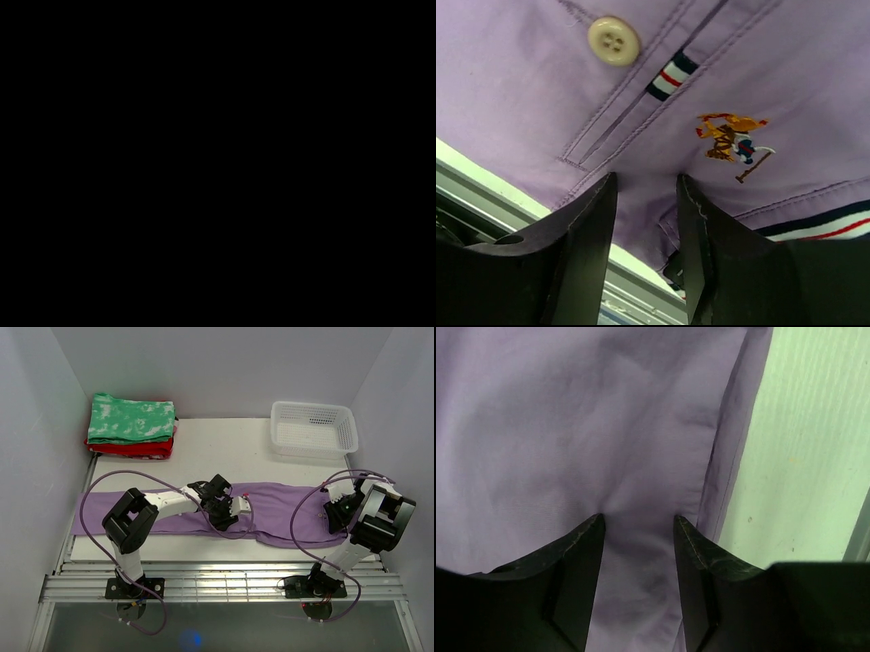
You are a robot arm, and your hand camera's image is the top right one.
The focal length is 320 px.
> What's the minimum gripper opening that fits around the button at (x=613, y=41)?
17 millimetres.
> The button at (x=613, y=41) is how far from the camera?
103 millimetres.
